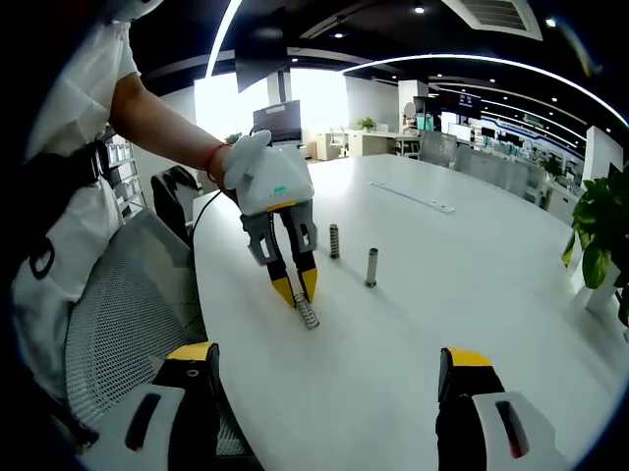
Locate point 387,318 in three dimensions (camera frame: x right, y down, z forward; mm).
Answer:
(79, 83, 240)

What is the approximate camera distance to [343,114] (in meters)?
4.43

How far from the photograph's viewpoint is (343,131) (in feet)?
13.02

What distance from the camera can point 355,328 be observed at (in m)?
0.23

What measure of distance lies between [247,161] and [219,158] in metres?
0.09

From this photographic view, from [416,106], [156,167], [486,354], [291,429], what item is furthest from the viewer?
[416,106]

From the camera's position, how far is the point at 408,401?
0.15 m

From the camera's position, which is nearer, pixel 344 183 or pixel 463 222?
pixel 463 222

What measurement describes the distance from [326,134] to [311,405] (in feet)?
15.74

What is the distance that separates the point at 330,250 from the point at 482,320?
271 mm

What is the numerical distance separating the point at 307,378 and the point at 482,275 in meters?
0.31

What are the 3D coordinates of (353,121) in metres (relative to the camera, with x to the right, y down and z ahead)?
(0.766, -3.376, 4.632)

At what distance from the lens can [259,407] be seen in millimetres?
155

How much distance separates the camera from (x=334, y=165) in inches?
37.21

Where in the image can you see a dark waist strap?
(59,172)

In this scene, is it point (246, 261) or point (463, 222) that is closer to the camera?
point (246, 261)

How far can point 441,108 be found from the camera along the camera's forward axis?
6.592 ft

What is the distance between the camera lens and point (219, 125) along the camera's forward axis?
3.19 metres
